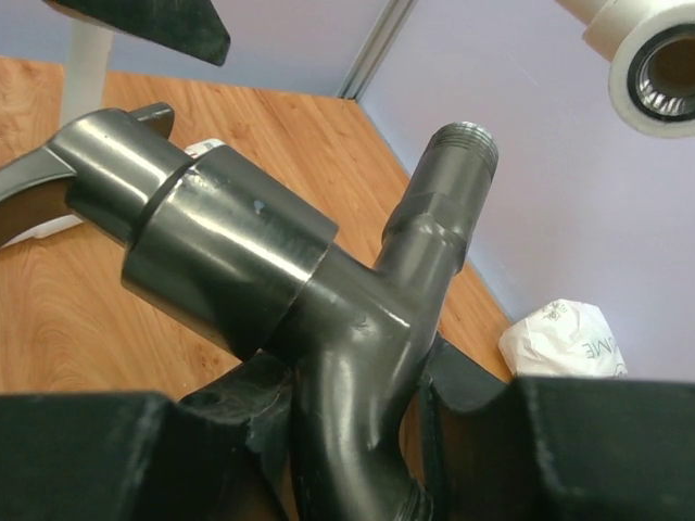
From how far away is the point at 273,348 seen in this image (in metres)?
0.09

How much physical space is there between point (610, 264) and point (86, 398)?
2.128ft

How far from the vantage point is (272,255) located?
0.280 feet

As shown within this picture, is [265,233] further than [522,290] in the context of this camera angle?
No

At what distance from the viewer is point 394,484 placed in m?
0.08

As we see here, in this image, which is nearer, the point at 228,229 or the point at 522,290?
the point at 228,229

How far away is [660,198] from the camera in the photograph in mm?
529

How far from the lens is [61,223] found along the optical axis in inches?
16.53

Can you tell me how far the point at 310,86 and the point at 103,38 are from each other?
1.754 feet

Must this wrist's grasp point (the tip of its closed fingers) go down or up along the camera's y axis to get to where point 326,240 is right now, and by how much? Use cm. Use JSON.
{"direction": "up", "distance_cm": 2.1}

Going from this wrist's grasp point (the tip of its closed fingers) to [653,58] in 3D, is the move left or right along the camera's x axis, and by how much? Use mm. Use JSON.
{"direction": "right", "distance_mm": 93}

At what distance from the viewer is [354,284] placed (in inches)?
3.41

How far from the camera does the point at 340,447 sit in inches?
3.12

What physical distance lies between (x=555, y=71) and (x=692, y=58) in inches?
21.08

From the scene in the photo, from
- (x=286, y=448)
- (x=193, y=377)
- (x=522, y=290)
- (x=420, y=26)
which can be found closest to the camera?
(x=286, y=448)

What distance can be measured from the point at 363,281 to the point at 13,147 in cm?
50.2

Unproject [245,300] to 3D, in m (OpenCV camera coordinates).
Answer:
(-0.019, 0.007, 0.086)

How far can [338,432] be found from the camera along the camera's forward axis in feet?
0.26

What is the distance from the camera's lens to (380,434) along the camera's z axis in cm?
8.1

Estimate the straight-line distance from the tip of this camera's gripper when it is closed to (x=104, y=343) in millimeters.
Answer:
310

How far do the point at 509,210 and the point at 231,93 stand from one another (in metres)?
0.44

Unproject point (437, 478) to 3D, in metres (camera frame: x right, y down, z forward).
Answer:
(0.013, 0.032, 0.068)

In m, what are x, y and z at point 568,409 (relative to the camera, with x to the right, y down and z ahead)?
(0.016, 0.011, 0.033)

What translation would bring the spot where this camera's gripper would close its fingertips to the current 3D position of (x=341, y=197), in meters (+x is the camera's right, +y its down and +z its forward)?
(-0.007, -0.106, 0.503)

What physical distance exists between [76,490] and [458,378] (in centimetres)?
6.7

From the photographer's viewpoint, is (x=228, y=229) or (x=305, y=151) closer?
(x=228, y=229)

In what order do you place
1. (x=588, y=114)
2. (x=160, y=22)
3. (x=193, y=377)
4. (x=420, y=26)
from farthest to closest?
(x=420, y=26), (x=588, y=114), (x=193, y=377), (x=160, y=22)
